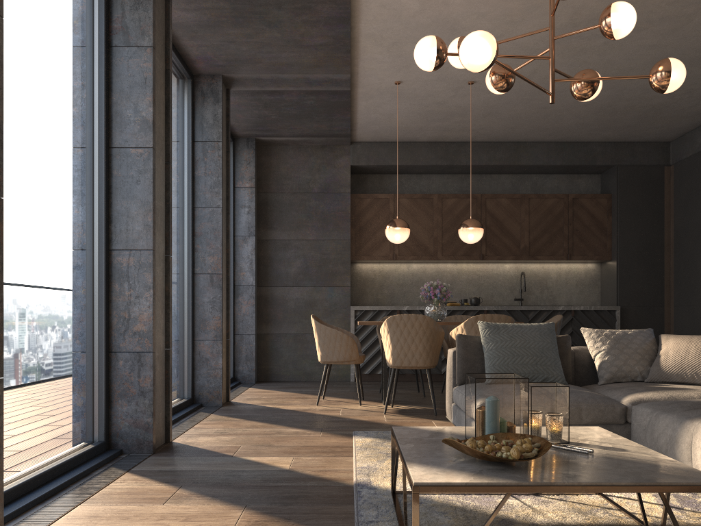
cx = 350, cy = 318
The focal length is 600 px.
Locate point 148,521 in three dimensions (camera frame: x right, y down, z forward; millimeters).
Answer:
(-795, 800, 2384)

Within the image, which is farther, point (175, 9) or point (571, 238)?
point (571, 238)

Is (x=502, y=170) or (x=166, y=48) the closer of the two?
(x=166, y=48)

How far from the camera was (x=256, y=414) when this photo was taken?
16.5ft

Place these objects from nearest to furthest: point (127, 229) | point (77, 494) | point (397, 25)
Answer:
point (77, 494) → point (127, 229) → point (397, 25)

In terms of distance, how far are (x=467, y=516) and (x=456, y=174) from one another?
6505mm

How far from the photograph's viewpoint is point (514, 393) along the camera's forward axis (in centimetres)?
223

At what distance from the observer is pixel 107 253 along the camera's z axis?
11.6 feet

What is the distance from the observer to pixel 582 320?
7638 millimetres

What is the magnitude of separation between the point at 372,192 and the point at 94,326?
5.36 metres

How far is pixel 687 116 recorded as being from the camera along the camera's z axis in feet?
22.1

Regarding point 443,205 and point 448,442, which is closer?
point 448,442

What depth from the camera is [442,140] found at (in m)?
7.68

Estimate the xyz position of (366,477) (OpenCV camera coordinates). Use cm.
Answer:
(8, 78, 297)

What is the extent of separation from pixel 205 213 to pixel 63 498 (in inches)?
130

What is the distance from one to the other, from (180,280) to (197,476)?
2.50m

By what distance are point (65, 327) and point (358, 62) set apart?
140 inches

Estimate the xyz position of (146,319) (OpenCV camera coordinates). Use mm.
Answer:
(-1198, 6, 3558)

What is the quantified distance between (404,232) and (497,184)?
3102mm

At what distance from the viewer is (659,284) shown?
25.2 feet

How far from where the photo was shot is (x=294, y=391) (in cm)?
663

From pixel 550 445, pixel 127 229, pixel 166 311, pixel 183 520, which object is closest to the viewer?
pixel 550 445

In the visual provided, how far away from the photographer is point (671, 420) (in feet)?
9.58
